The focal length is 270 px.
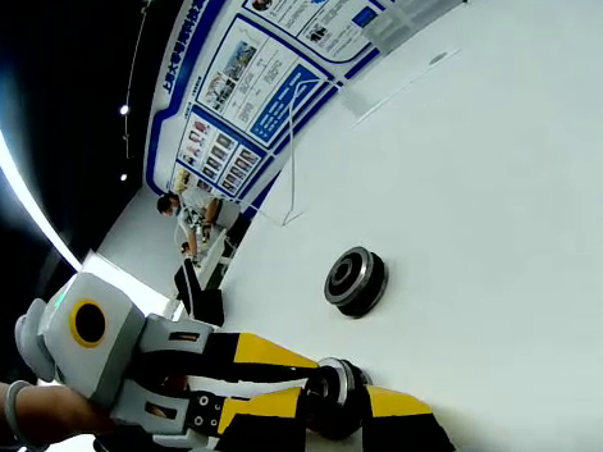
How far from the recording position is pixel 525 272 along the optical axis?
0.266 feet

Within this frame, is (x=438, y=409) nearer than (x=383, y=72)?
Yes

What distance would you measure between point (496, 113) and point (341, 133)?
41.1cm

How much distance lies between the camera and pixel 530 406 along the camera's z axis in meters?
0.048

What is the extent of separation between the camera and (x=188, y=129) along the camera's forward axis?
299.6 cm

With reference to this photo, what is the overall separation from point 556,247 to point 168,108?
353.5 cm

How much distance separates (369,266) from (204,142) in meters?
3.367

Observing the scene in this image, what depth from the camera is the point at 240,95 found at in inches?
95.86

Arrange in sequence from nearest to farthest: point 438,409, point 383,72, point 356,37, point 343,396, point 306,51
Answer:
point 438,409
point 343,396
point 383,72
point 356,37
point 306,51

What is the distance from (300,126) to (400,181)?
2530 millimetres

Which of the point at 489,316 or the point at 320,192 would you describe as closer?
the point at 489,316

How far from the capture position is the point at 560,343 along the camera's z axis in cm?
5.2

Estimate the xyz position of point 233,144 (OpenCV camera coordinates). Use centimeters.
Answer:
(-79.5, -95.8, 298.3)

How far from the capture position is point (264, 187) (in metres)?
3.439

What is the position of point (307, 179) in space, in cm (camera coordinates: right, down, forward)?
(1.2, -9.2, 53.2)

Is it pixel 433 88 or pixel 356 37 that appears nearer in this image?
pixel 433 88

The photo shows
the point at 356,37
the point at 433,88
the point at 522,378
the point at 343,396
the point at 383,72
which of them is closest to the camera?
the point at 522,378

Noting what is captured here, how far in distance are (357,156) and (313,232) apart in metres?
0.124

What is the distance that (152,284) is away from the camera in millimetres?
3876

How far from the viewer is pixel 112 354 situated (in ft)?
0.379

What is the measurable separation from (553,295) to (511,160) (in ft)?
0.292

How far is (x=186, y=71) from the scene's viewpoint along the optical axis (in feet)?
7.611

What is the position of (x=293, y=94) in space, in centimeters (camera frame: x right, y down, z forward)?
(-9.8, -121.5, 228.3)
